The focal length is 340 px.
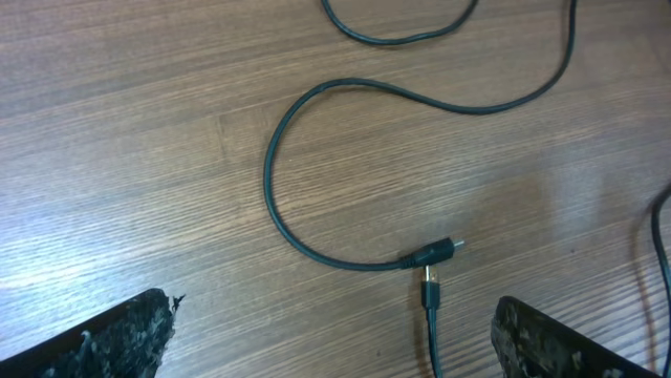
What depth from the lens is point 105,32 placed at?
288mm

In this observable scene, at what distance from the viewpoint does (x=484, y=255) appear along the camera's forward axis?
10.98 inches

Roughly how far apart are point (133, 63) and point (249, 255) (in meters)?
0.190

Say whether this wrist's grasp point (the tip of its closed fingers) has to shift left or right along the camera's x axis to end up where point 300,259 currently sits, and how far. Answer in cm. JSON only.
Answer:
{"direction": "left", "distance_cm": 2.6}

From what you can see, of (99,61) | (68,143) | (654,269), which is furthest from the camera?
(654,269)

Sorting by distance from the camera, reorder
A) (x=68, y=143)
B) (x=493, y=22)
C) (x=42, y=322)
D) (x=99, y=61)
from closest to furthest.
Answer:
(x=42, y=322) < (x=68, y=143) < (x=99, y=61) < (x=493, y=22)

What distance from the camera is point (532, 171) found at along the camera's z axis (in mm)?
310

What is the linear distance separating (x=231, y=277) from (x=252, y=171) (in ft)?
0.270

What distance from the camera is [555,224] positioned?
0.297 m

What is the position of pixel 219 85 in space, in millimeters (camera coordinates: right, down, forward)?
(-99, -89, 289)

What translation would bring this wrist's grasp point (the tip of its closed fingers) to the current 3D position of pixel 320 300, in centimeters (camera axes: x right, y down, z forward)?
(-1.1, 4.8, 15.4)

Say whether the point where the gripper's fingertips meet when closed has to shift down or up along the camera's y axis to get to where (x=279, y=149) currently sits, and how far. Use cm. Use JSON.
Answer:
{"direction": "up", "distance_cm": 6.7}

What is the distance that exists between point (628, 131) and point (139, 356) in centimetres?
44.3

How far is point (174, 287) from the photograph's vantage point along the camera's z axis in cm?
23.8

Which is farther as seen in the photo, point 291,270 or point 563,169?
point 563,169

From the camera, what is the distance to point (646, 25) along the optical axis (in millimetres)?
392

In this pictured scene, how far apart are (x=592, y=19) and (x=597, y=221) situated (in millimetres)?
241

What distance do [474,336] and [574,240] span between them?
0.421 feet

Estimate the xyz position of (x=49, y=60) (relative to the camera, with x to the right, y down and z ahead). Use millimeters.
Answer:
(-233, -105, 273)

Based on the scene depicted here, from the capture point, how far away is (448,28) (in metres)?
0.340

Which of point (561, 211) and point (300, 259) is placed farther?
point (561, 211)

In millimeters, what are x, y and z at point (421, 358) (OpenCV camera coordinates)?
(63, 124, 248)

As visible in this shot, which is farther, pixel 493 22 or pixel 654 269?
pixel 493 22

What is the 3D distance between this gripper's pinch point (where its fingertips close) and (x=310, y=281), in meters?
0.162

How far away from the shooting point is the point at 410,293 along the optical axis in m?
0.261

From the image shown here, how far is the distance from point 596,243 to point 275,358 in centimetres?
28.8

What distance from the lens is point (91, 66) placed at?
0.908 feet
